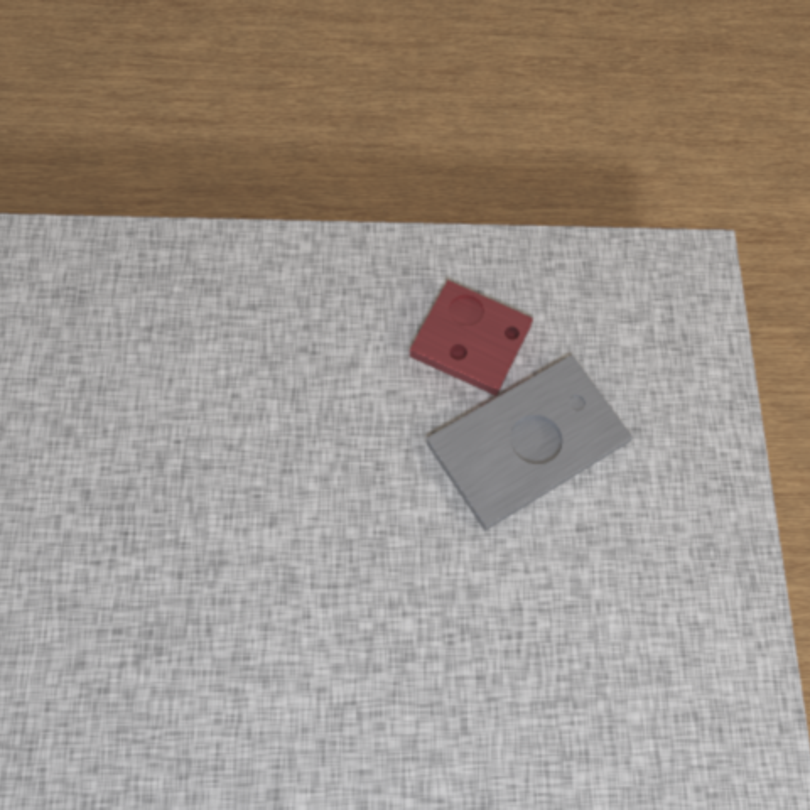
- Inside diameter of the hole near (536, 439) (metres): 0.049
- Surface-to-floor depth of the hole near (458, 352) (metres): 0.015
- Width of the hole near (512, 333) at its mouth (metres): 0.014
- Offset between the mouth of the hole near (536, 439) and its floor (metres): 0.010
